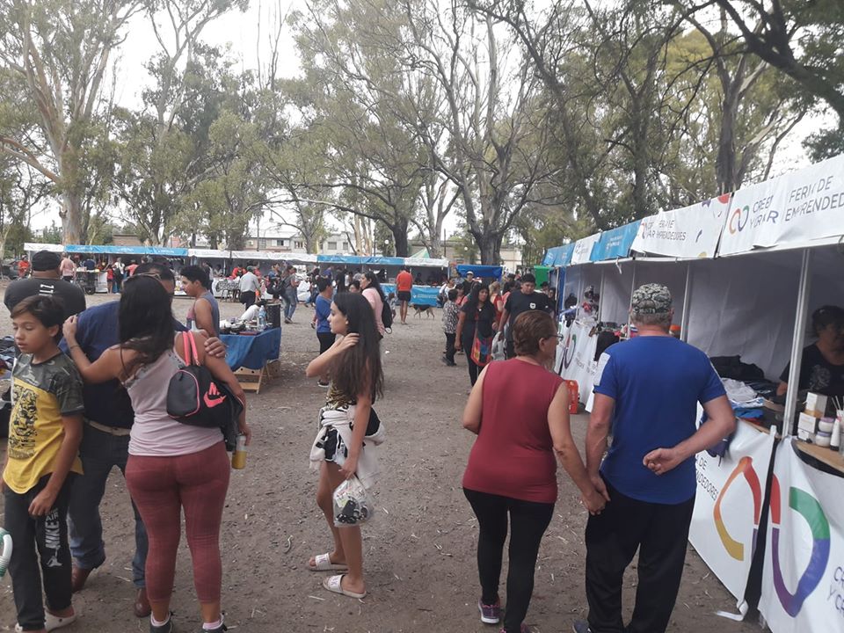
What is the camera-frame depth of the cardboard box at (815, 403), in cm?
314.8
